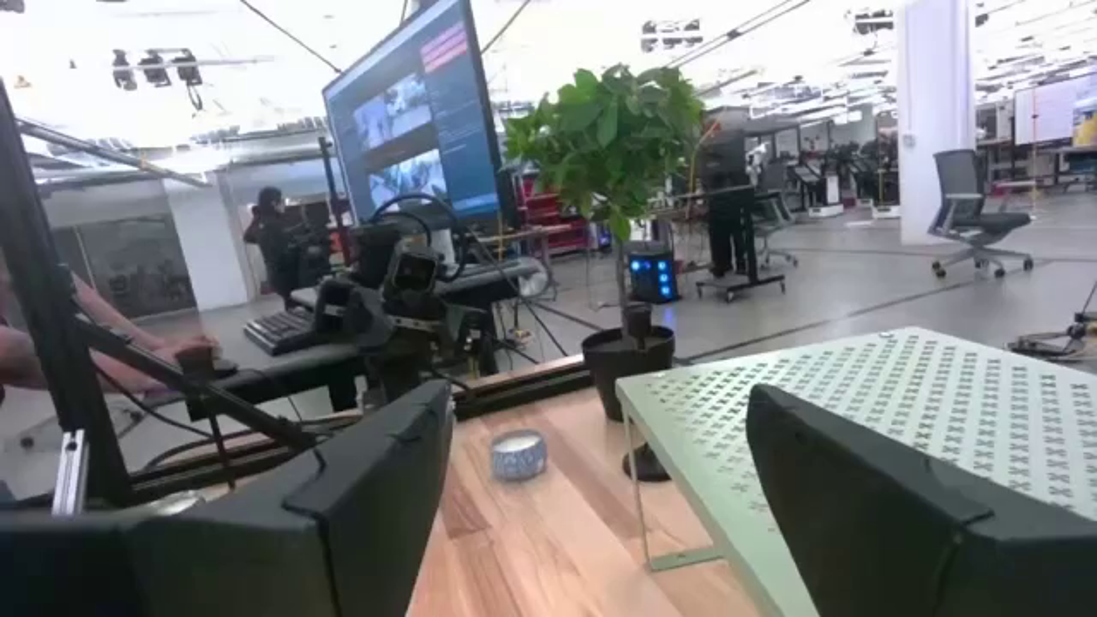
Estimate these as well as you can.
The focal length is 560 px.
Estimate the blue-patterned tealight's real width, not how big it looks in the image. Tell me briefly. About 2.2 in, judging by the image.
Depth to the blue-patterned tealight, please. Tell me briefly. Maybe 23.1 in.
